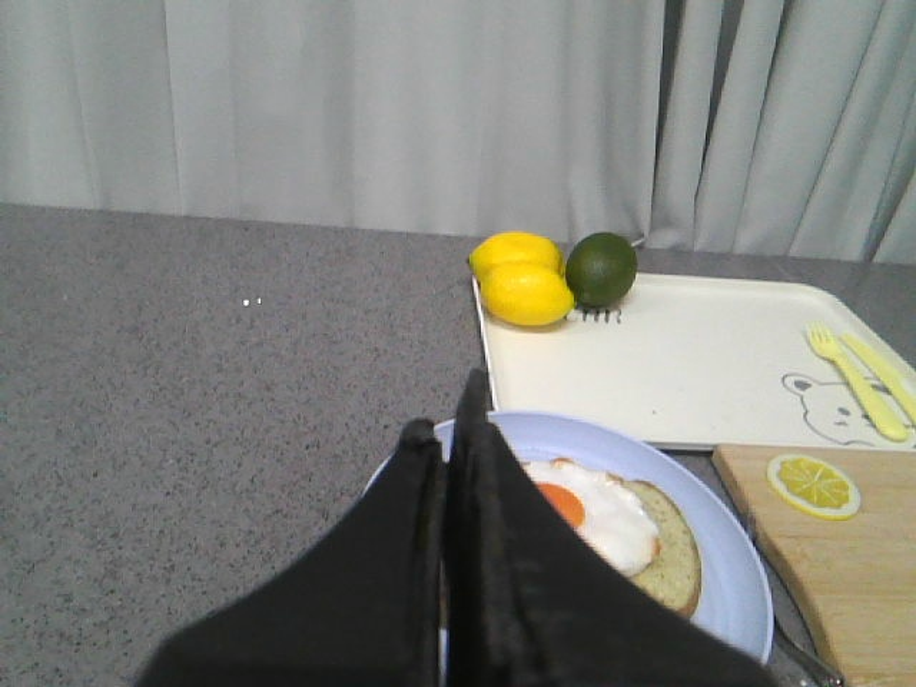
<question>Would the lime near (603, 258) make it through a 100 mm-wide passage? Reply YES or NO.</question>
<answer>YES</answer>
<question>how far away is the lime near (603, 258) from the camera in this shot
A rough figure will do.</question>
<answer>About 650 mm from the camera.</answer>
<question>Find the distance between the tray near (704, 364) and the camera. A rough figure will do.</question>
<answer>The depth is 612 mm.</answer>
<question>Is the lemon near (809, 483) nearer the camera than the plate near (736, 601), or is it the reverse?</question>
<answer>the plate</answer>
